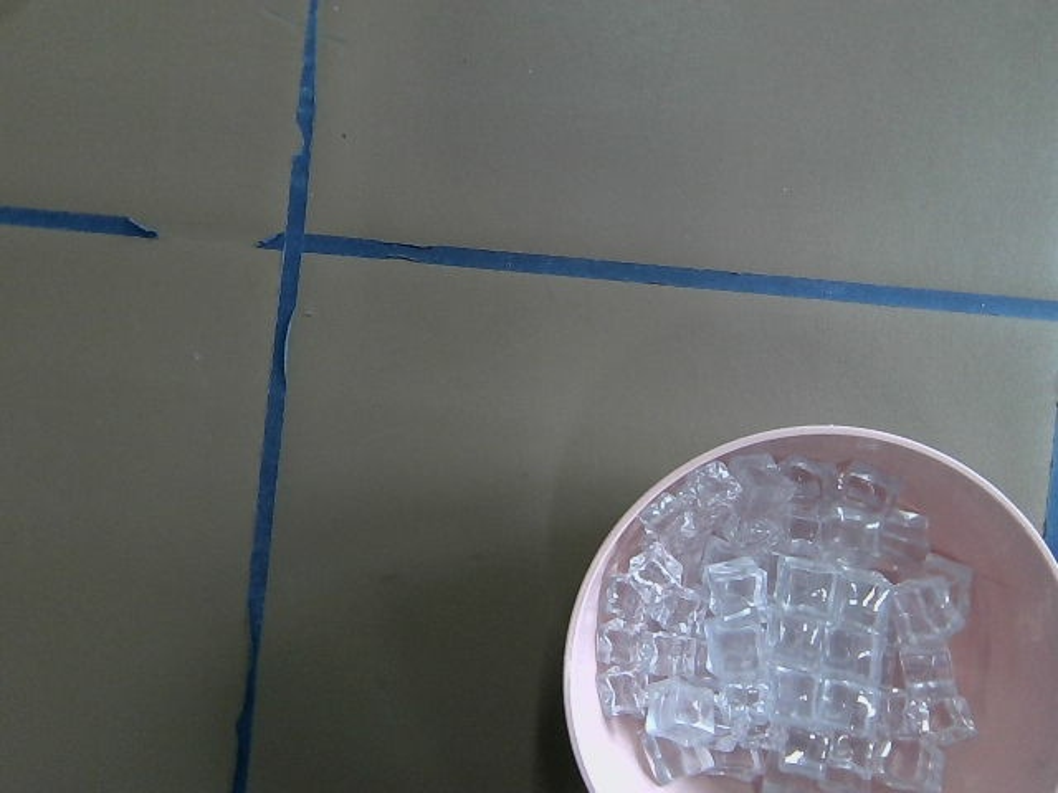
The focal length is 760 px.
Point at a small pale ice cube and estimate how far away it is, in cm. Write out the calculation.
Position in the image: (622, 686)
Edge pixels: (599, 692), (645, 692)
Span in pixels = 645 − 599 = 46 px
Actual span ≈ 2.1 cm
Depth = focal length × actual span ÷ span in pixels = 760 × 2.1 ÷ 46 = 34.7 cm
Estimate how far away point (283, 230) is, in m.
0.404
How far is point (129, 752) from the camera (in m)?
0.412
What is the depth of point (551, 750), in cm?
40.1
